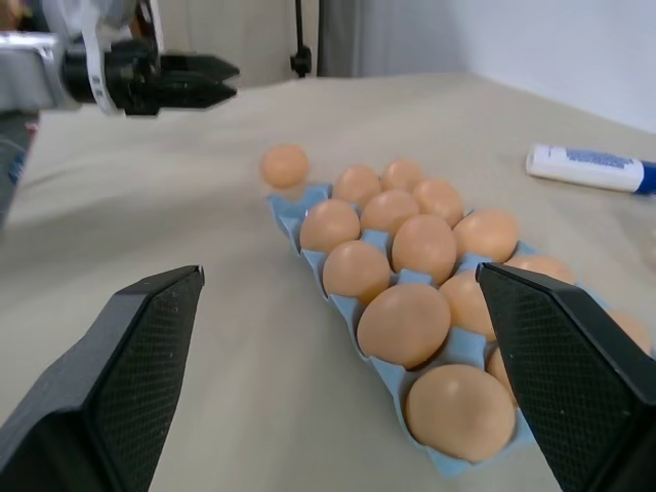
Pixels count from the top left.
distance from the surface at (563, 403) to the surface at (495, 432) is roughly 0.121 metres
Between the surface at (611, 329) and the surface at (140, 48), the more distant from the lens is the surface at (140, 48).
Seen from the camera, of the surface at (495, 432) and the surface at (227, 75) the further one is the surface at (227, 75).
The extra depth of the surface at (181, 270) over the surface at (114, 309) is 0.026 metres.
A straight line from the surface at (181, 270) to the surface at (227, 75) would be 0.320 metres long.
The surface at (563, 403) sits 0.069 metres from the camera.
